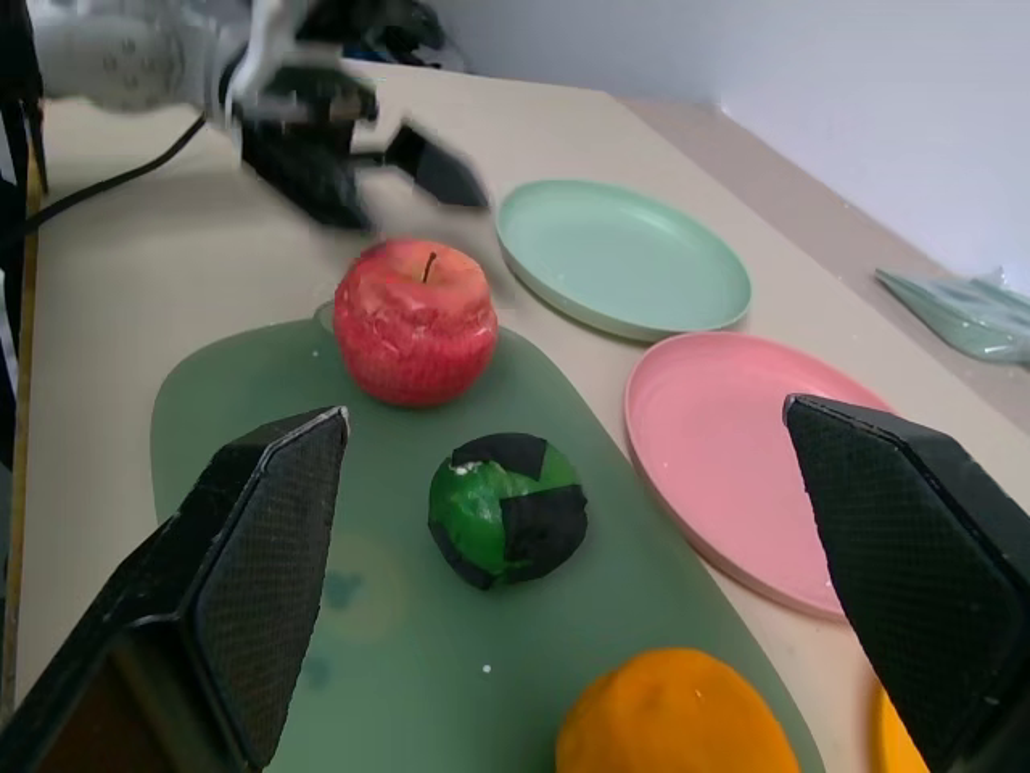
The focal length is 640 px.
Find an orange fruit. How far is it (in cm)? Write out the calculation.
Location: (676, 715)
Edge pixels: (570, 710), (770, 710)
Apparent span = 770 - 570 = 200 px
Physical span: about 6.1 cm
Depth = focal length * physical span / apparent span = 640 * 6.1 / 200 = 19.5 cm
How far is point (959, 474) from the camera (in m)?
0.07
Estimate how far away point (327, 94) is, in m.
0.30
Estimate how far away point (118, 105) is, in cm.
33.1
